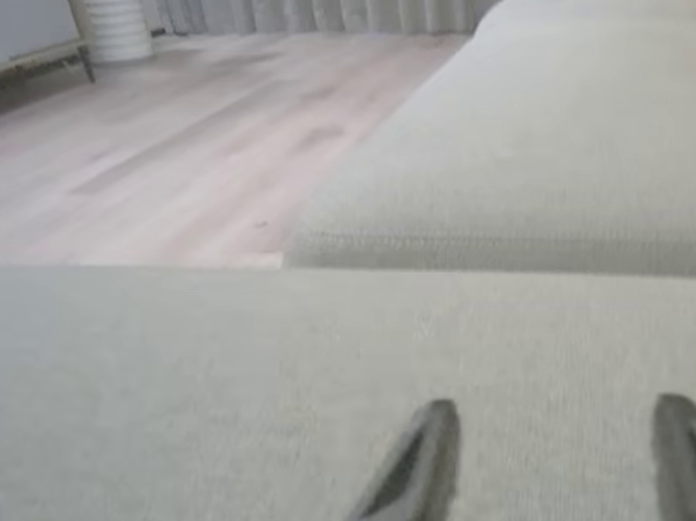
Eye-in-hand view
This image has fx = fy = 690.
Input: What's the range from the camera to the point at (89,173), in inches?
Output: about 80.8 in
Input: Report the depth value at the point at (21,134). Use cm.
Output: about 250.5 cm
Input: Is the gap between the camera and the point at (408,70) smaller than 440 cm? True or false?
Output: true
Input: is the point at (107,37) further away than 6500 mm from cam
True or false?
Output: false
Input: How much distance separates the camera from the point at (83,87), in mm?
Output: about 3078 mm
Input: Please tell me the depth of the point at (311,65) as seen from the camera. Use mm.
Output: about 3117 mm
